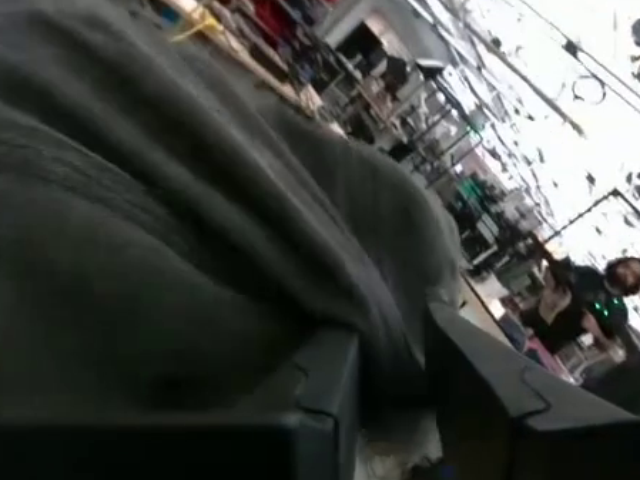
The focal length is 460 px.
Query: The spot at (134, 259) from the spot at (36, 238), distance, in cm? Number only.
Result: 2
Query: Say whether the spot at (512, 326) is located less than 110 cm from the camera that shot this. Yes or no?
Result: no
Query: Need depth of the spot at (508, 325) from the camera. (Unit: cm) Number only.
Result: 246
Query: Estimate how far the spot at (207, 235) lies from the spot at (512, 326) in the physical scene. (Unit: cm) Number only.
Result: 267
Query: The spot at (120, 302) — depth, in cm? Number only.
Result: 9
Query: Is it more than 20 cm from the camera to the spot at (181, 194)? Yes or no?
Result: no
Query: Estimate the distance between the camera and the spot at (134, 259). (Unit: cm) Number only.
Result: 9
